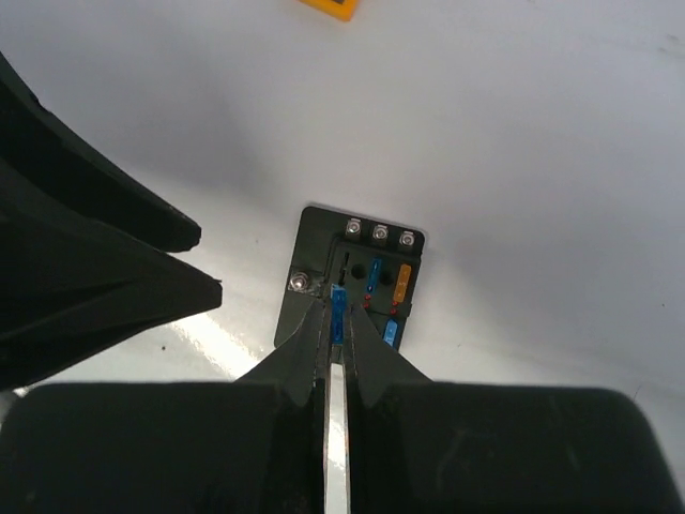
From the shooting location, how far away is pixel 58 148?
0.137 m

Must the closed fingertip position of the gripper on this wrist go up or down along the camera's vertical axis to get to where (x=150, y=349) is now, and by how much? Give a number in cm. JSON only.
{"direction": "down", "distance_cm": 3.6}

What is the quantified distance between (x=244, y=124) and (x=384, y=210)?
9.3cm

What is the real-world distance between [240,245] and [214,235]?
1.6 centimetres

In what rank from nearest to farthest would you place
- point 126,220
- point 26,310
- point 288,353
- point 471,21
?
point 288,353
point 26,310
point 126,220
point 471,21

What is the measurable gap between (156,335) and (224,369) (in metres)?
0.045

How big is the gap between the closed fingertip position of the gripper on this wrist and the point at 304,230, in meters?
0.098

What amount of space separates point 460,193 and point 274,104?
0.116 metres

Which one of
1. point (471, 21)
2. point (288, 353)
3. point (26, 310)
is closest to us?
point (288, 353)

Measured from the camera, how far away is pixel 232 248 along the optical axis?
24.5 cm

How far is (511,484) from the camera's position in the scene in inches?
1.14

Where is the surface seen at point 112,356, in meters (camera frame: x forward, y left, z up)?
(0.254, 0.142, -0.059)

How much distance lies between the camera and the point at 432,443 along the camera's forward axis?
0.031m

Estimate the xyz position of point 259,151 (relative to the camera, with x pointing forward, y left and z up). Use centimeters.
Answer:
(23.8, 4.9, 6.1)

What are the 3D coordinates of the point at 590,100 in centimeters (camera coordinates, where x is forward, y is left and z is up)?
(23.1, -13.6, 8.9)

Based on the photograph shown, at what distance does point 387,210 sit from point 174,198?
0.123 metres

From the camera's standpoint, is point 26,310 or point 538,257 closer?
point 26,310

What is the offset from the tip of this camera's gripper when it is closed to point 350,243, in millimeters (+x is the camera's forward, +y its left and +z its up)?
(79, -8, 27)

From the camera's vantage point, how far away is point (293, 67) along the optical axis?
23.2 cm

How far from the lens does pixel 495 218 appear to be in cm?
24.0

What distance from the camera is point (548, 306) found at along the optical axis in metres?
0.245

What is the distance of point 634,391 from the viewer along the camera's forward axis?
250 mm

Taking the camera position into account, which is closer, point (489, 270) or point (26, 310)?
point (26, 310)

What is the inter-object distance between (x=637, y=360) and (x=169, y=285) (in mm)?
262

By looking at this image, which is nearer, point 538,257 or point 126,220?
point 126,220

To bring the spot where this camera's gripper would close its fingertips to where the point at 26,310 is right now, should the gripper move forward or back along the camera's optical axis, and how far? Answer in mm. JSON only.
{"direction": "back", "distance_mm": 24}

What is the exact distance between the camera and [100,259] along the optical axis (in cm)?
13.2
